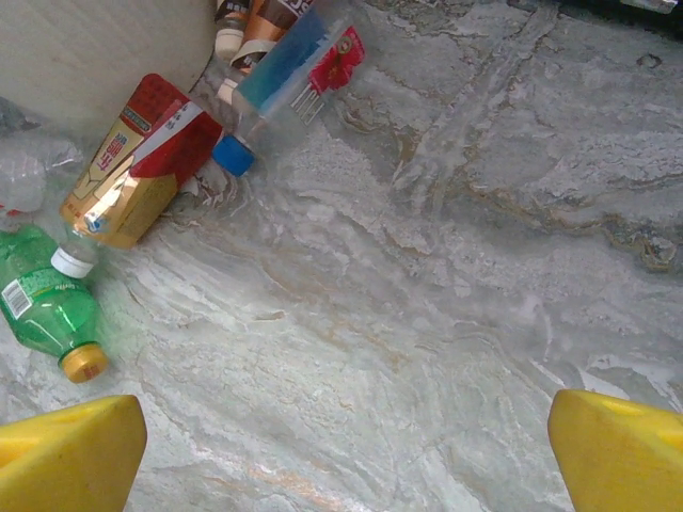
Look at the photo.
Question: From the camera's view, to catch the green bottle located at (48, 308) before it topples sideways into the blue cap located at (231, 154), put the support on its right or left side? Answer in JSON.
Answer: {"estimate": "right"}

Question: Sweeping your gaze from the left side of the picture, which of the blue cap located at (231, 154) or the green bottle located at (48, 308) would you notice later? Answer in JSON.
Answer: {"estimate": "the blue cap"}

